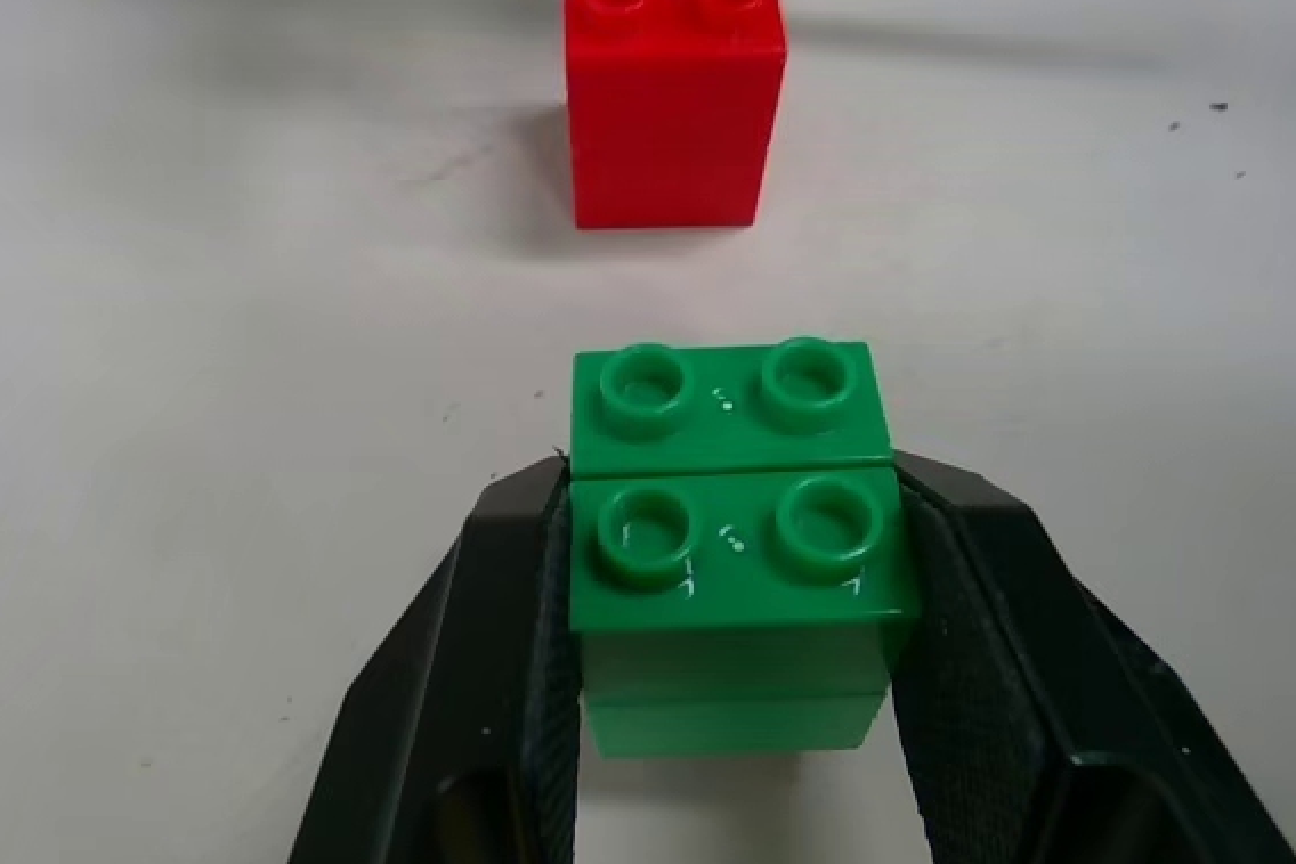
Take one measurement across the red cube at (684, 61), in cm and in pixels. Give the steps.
Physical size ≈ 2.9 cm
Edges: (567, 61), (783, 61)
Size in the image = 783 - 567 = 216 px
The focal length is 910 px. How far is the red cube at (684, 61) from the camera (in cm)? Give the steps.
Depth = focal length · physical size / size in the image = 910 · 2.9 / 216 = 12.2 cm
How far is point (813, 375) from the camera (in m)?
0.093
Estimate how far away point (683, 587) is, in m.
0.080
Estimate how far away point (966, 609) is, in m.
0.069
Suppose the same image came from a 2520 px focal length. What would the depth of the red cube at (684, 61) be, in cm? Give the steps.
Depth = focal length · physical size / size in the image = 2520 · 2.9 / 216 = 33.8 cm
